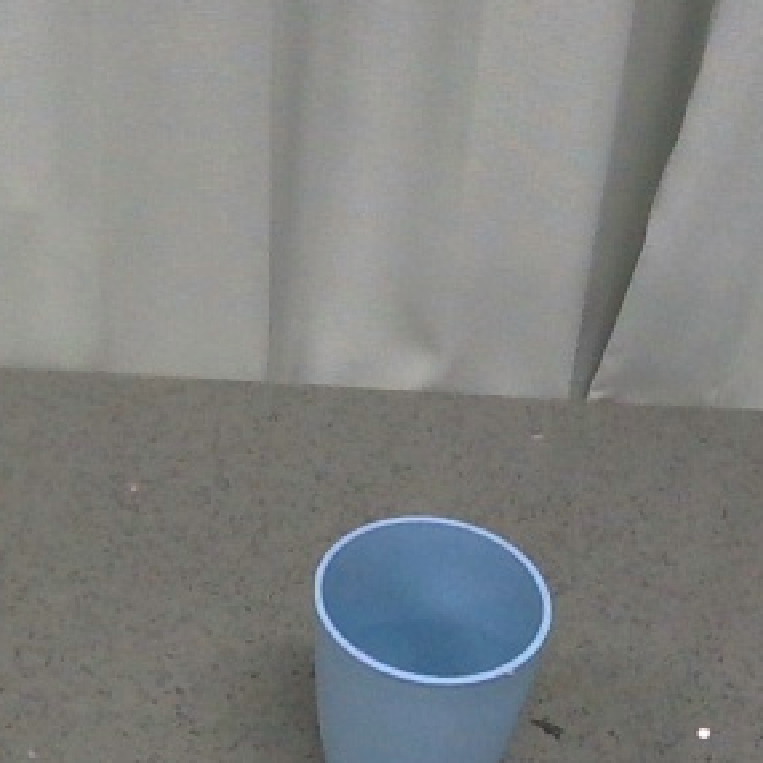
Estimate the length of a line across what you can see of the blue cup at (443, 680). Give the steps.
Actual size ≈ 7.2 cm
Opposite edges: (316, 680), (532, 680)
Apparent size = 532 - 316 = 216 px
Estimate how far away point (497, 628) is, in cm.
38.3
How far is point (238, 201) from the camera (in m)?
0.612
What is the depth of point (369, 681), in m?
0.332
